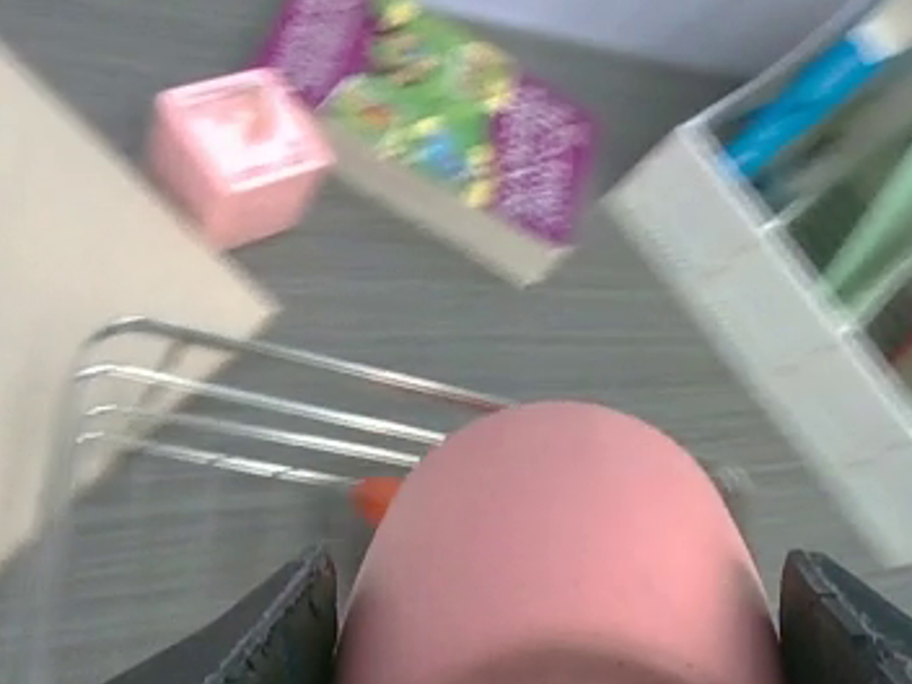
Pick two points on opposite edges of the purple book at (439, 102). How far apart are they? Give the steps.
Actual size ≈ 19.8 cm
Opposite edges: (287, 7), (585, 193)
Size in pixels = sqrt((585 - 287)^2 + (193 - 7)^2) = 351 px
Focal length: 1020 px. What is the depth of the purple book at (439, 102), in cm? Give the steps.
Depth = focal length * actual size / size in pixels = 1020 * 19.8 / 351 = 57.5 cm
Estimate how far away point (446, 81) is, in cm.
60.1
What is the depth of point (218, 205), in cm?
47.5
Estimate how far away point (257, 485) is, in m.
0.486
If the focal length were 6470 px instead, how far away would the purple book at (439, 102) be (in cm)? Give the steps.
Depth = focal length * actual size / size in pixels = 6470 * 19.8 / 351 = 365.0 cm
